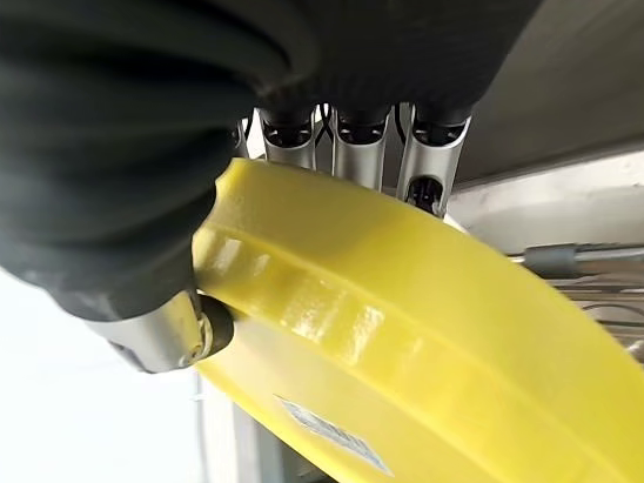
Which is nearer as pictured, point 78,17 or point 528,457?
point 78,17

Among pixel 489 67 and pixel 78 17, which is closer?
pixel 78 17

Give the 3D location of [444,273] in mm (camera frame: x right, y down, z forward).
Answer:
(27, 7, 82)

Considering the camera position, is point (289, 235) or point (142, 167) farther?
point (289, 235)

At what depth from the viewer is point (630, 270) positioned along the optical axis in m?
0.201

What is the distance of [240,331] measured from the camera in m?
0.134

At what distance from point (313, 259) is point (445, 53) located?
1.95 inches

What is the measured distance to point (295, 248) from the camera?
9.0 centimetres

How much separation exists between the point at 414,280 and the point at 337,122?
6.6 centimetres

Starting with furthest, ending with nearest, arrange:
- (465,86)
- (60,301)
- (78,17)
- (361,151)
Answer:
(361,151) → (465,86) → (60,301) → (78,17)

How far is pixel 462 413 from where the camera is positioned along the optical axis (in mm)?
77

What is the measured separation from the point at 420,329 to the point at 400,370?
0.010m

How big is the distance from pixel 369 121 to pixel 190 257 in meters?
0.070

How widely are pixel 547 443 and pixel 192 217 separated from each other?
86 mm

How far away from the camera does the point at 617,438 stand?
0.081 m

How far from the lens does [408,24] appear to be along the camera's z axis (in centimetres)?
6.3

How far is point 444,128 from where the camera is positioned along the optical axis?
0.110m

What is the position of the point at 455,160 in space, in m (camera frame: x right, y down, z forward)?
(0.045, -0.027, 0.128)

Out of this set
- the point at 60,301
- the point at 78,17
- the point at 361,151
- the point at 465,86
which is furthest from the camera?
the point at 361,151

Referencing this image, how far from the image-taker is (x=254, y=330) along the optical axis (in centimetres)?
12.6

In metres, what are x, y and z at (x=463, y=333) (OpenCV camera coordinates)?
(0.031, 0.020, 0.079)

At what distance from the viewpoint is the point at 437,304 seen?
0.260ft
